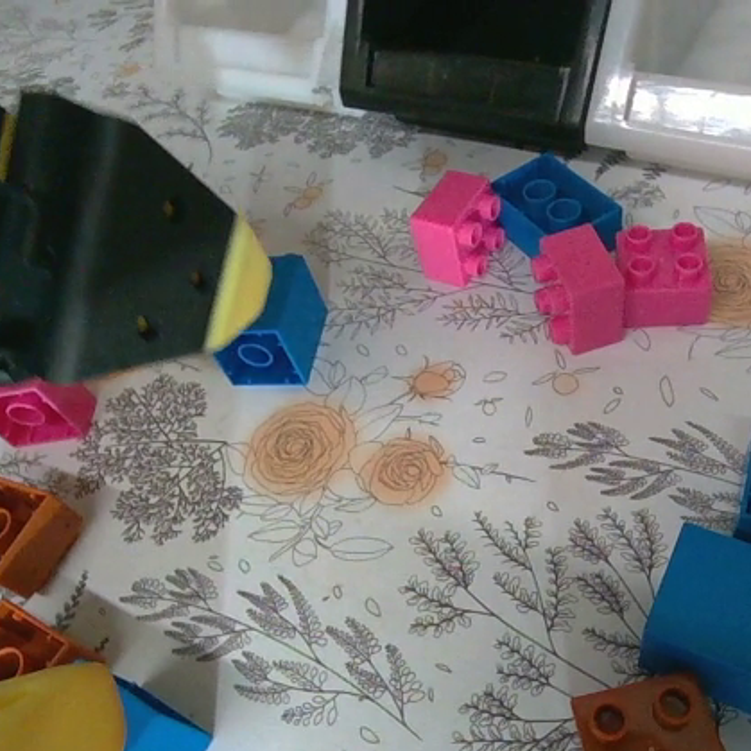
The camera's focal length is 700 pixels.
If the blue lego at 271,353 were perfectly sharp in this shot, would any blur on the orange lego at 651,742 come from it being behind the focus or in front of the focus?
In front of the focus
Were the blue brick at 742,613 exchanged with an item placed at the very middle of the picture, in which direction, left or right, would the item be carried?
Right
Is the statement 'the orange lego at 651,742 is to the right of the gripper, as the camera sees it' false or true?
True
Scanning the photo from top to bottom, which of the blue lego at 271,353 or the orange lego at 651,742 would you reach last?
The orange lego
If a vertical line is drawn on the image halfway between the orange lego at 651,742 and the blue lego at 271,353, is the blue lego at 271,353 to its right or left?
Left
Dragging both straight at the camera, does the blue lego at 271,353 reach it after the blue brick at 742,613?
Yes
